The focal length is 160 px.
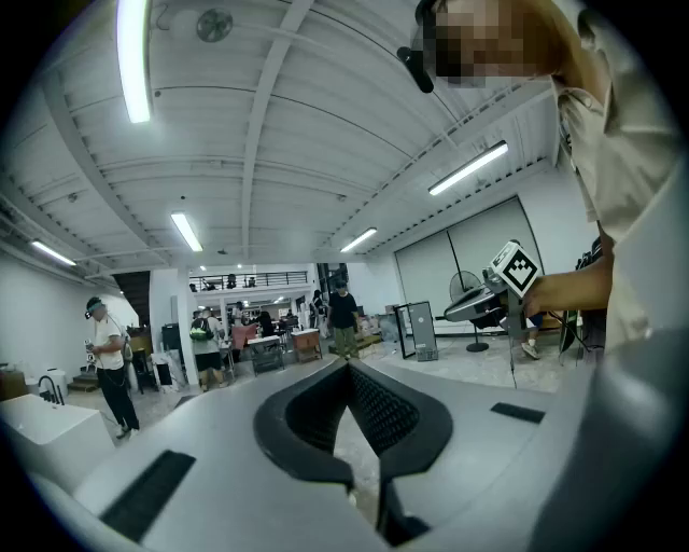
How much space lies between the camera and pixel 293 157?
151.6 cm

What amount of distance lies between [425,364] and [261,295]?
5.762m

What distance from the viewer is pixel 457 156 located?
1.643m

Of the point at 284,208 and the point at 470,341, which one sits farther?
the point at 470,341

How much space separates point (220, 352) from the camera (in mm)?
2779

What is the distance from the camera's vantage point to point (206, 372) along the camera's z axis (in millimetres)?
2297

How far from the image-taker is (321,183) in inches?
80.44

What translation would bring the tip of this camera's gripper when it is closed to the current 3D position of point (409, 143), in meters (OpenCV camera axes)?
(0.763, -1.644, 1.396)

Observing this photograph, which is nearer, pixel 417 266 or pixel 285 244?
pixel 285 244

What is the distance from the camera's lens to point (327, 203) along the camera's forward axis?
2.521 metres

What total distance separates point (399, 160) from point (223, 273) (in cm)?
665.1

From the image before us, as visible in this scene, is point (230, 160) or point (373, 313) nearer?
point (230, 160)

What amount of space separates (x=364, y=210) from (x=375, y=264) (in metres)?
2.813

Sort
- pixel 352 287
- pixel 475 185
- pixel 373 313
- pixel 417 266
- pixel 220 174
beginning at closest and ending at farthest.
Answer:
1. pixel 220 174
2. pixel 475 185
3. pixel 417 266
4. pixel 373 313
5. pixel 352 287

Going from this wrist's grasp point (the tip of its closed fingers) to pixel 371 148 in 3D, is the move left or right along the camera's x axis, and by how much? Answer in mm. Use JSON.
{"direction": "right", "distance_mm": 309}

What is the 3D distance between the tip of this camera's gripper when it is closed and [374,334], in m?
5.234

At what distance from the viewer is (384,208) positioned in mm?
2950

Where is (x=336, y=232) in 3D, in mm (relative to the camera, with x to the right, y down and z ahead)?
(-183, -1047, 3599)

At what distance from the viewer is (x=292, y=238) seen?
3555mm

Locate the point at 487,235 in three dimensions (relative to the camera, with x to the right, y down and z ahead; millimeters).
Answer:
(3086, -921, 2757)

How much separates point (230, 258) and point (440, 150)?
458.0 cm

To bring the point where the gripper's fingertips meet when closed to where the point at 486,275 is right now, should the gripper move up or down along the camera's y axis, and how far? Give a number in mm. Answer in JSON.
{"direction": "up", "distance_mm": 59}

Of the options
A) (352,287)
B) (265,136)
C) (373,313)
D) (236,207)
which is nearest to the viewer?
(265,136)

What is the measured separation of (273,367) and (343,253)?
3865mm

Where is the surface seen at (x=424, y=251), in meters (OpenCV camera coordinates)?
(2.188, -0.719, 4.100)

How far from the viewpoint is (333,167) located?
1.780 m

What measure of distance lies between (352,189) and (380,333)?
422.8 cm
